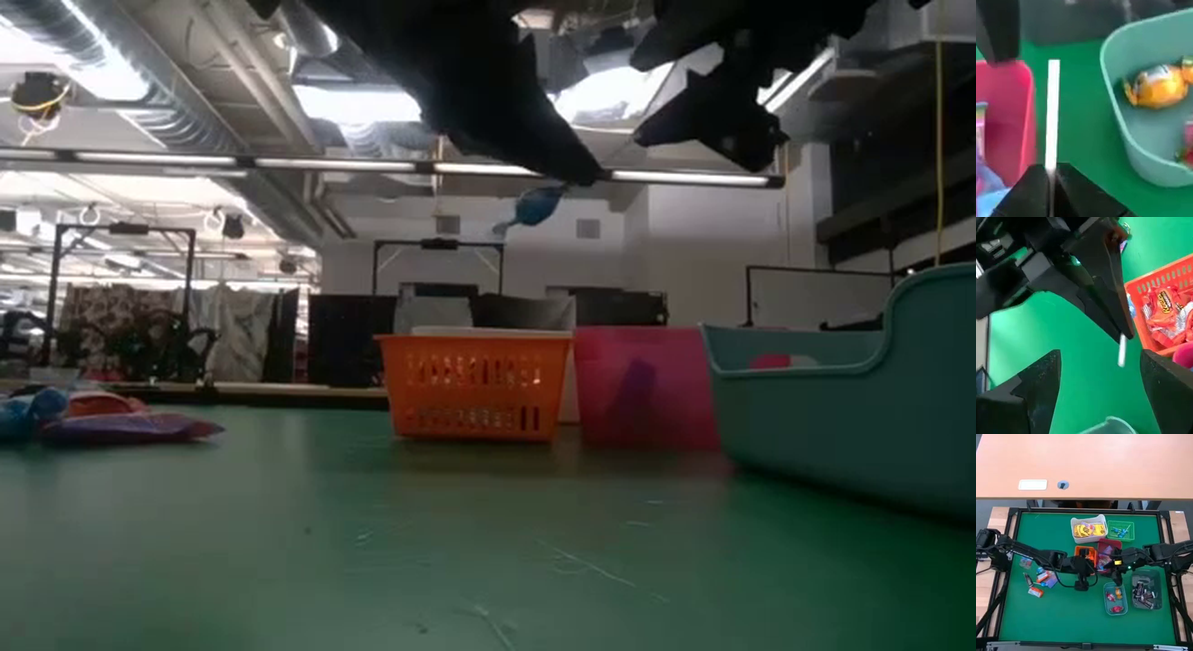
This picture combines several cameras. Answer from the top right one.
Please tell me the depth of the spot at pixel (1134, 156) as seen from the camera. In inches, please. 8.8 inches from the camera.
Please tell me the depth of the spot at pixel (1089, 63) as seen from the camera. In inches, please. 12.5 inches from the camera.
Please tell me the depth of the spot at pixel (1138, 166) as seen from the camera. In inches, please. 9.5 inches from the camera.
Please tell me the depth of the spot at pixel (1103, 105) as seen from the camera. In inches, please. 11.6 inches from the camera.
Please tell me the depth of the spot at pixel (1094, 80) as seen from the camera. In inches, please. 12.1 inches from the camera.
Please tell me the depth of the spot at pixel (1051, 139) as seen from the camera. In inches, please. 4.1 inches from the camera.
